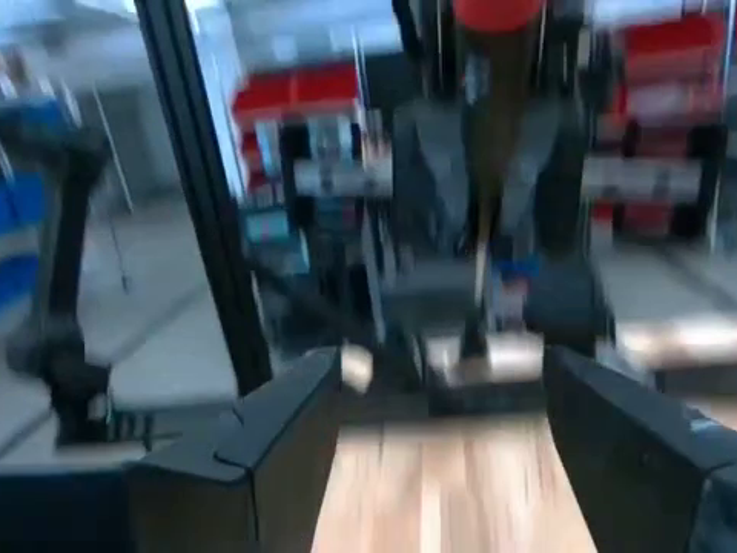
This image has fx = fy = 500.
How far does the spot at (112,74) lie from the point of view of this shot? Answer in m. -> ~4.795 meters
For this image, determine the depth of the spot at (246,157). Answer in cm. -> ~398.4 centimeters
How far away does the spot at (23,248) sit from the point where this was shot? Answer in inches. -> ~143.8 inches
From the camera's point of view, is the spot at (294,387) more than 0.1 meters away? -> no
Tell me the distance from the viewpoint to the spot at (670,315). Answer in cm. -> ~250.0 centimeters
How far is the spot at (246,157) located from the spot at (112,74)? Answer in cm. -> ~192.4 centimeters
